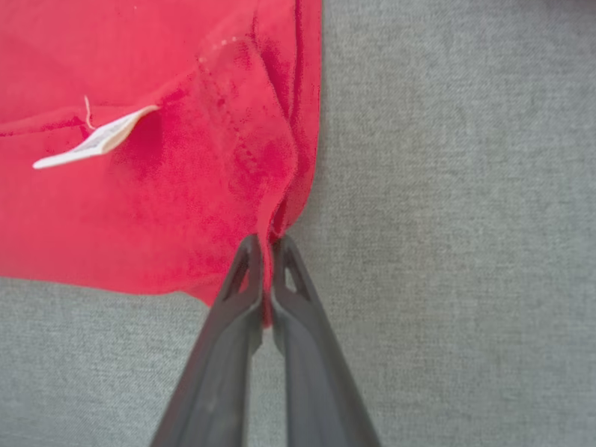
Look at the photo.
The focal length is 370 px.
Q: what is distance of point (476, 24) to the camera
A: about 12.8 cm
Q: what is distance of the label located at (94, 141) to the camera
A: about 12.6 cm
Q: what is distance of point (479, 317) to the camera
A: about 12.7 cm
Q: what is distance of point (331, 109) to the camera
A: about 13.2 cm
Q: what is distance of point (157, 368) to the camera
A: about 14.2 cm
